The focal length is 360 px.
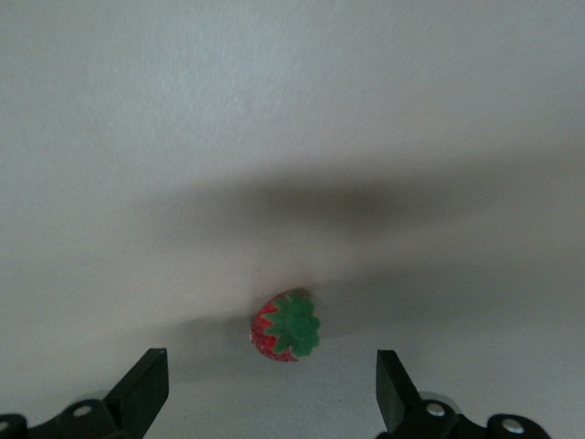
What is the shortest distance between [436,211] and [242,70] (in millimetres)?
109

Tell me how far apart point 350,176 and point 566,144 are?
0.10 metres

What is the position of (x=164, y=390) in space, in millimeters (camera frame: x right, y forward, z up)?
(-55, 148, -70)

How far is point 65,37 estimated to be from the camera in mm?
147

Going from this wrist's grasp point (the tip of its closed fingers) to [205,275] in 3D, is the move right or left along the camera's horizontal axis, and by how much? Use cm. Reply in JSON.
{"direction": "left", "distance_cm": 3.4}

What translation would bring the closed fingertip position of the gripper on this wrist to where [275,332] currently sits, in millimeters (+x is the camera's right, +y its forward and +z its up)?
(1, 6, 10)

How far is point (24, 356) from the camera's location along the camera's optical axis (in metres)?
0.18

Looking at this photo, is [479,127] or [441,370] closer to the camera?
[479,127]

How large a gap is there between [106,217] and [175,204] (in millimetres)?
34

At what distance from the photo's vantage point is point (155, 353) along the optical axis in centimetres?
14.2

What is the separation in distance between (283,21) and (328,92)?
34 millimetres

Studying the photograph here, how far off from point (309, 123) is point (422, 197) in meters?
0.06

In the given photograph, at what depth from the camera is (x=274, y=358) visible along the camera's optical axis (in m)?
0.17

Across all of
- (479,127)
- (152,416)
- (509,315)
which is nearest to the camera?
(152,416)

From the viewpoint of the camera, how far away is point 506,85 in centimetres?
15.5

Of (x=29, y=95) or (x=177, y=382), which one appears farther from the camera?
(x=177, y=382)

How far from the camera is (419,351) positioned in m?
0.19

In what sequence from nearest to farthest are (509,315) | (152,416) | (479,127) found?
(152,416), (479,127), (509,315)

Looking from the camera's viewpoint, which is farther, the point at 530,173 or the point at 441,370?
the point at 441,370

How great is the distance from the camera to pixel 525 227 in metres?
0.17

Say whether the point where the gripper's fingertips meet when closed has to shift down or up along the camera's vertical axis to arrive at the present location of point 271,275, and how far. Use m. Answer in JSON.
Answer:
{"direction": "up", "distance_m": 0.037}

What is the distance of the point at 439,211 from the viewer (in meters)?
0.17

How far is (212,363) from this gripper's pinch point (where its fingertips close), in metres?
0.04

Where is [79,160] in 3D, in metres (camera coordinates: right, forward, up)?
(-0.097, 0.159, 0.028)

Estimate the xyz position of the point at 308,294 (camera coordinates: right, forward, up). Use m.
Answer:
(0.007, 0.177, -0.035)

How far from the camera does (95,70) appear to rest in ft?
0.49
